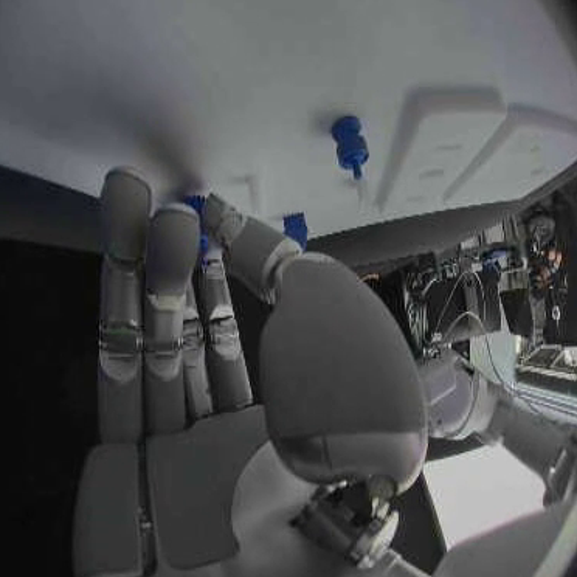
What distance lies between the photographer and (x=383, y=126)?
0.285 feet

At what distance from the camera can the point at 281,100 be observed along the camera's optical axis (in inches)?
2.70

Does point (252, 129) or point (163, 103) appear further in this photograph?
point (252, 129)

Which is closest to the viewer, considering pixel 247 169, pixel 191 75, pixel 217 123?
pixel 191 75

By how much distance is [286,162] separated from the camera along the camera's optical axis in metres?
0.107

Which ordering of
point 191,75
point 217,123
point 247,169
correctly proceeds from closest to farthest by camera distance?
point 191,75 < point 217,123 < point 247,169

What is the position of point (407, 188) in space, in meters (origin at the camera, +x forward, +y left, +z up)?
(0.137, -0.089, 0.058)

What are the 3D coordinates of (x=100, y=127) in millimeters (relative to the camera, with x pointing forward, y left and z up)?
(49, 70, 51)

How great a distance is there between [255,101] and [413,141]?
0.257 feet

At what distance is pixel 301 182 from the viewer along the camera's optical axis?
12.9 centimetres

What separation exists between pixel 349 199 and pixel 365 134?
0.238 feet

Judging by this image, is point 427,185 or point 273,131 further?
point 427,185

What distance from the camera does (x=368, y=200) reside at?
0.556 ft

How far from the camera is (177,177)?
0.314 ft

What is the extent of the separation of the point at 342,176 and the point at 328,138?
38 mm

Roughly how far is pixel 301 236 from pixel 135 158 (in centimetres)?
12.7

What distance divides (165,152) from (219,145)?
1.01 inches

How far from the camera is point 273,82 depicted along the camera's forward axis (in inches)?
2.39

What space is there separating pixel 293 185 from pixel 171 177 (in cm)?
7.6

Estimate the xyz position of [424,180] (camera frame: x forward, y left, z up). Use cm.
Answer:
(12.8, -9.9, 6.0)

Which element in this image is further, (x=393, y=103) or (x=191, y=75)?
(x=393, y=103)

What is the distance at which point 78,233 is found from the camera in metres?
0.120

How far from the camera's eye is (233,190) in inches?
4.81
